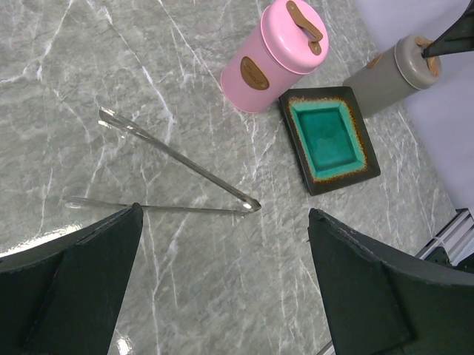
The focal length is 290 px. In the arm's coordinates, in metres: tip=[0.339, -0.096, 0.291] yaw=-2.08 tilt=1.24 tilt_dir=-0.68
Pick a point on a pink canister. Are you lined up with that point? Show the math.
Pink canister: pixel (286, 46)
Spot straight below the gripper: (140, 250)
Gap right in the picture ≈ 0.131 m
Gap up in the picture ≈ 0.258 m
Picture right, in the arm's axes = (cos(yaw), sin(yaw)) = (cos(-2.08), sin(-2.08)) = (-0.487, -0.873)
Picture up, in the arm's axes = (-sin(yaw), cos(yaw)) = (0.873, -0.487)
Move = gap right · picture right + gap up · picture up = 0.131 · (-0.487, -0.873) + 0.258 · (0.873, -0.487) = (0.161, -0.240) m
Goal = tip + move = (0.339, -0.096) + (0.161, -0.240) = (0.500, -0.336) m
Length of the move = √(0.161² + (-0.240)²) = 0.289 m
Lined up (within 0.02 m)? 0.289 ≥ 0.02, so no
